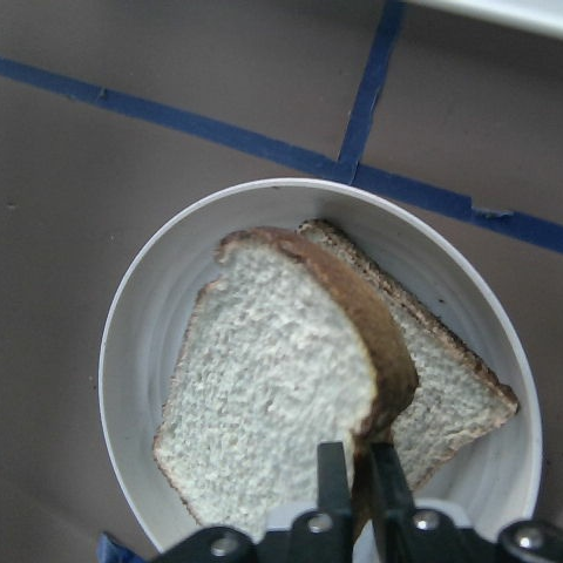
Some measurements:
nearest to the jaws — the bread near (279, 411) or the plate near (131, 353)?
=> Of the plate near (131, 353) and the bread near (279, 411), the fingertips are closer to the bread.
